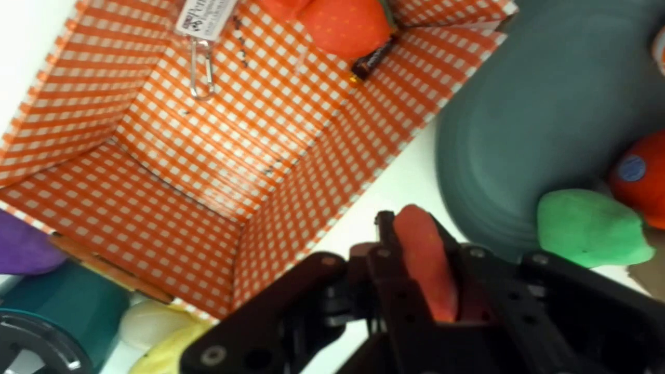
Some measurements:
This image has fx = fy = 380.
Query: What's the depth of the surface at column 129, row 77 in this frame? Answer in cm. Format: JSON
Result: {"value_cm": 26.6}
Query: How far away from the viewer does the surface at column 24, row 249 sit? Answer in cm. Format: JSON
Result: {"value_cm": 28.5}
Query: What is the distance between the camera and the surface at column 468, row 55? Answer in cm. Format: JSON
Result: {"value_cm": 21.2}
Query: what is distance of the surface at column 37, row 266 to the camera
Answer in cm. Format: JSON
Result: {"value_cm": 29.8}
Query: How far off is the surface at column 633, row 200 from whoever took this picture? Answer in cm. Format: JSON
Result: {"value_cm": 30.3}
Query: How far away from the viewer does the surface at column 517, row 23 sit? Answer in cm. Format: JSON
Result: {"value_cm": 27.8}
